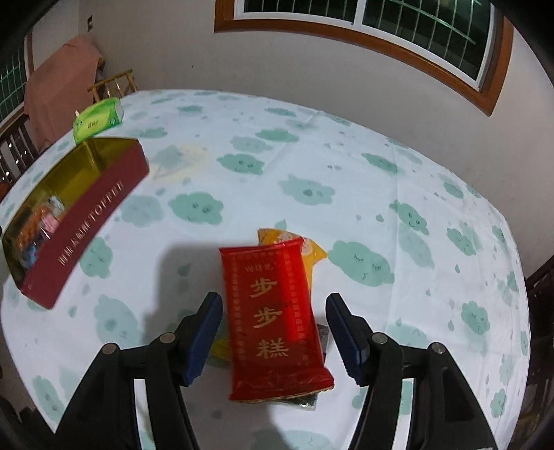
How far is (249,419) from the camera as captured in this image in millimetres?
111

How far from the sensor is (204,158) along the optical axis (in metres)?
0.270

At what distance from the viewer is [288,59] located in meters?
0.788

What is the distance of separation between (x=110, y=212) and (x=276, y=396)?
25.3 cm

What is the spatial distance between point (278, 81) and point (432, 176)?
0.966 metres

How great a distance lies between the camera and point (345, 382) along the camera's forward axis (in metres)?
0.130

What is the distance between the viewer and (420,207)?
255 millimetres

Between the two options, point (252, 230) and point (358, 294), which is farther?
point (252, 230)

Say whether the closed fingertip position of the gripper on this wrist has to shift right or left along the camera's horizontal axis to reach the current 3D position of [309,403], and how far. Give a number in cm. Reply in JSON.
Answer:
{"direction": "right", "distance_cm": 2.2}

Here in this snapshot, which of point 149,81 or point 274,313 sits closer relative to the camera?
point 274,313

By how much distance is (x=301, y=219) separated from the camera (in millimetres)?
219

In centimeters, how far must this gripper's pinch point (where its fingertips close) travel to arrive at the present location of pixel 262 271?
2.0

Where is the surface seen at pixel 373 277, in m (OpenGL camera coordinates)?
(0.096, -0.036, -0.186)

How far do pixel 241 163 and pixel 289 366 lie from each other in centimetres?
24.2

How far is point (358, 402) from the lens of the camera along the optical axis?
0.120 m

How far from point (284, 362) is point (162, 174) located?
0.853 ft

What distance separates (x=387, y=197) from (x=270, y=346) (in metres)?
0.245

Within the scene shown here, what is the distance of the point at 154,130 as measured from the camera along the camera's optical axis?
32.5 cm

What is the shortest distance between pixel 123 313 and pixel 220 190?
16.7cm

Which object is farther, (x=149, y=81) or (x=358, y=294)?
(x=149, y=81)

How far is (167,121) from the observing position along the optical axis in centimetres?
34.6

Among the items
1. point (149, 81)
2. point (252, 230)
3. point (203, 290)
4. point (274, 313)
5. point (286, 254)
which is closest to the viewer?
point (274, 313)

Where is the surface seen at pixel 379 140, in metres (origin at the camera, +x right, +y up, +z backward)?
(0.223, 0.207, -0.368)

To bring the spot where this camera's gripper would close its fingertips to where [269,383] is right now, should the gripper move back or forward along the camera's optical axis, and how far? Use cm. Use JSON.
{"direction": "back", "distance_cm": 2.8}

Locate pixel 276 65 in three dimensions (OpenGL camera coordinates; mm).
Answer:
(22, 905, -835)

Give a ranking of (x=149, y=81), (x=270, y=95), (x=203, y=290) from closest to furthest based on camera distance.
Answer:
(x=203, y=290)
(x=270, y=95)
(x=149, y=81)

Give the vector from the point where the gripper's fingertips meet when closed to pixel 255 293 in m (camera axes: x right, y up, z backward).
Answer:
(-0.012, 0.003, -0.001)
